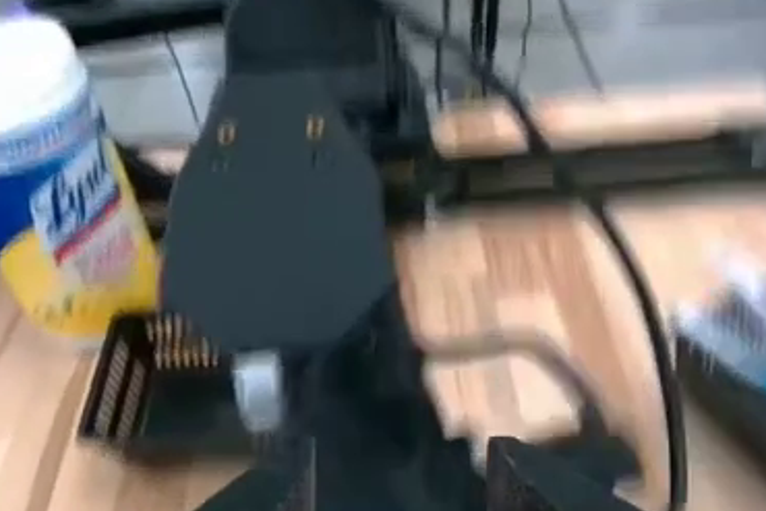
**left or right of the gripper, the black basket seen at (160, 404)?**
left

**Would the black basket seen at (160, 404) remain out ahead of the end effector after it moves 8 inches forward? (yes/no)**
yes

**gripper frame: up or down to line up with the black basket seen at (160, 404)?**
down

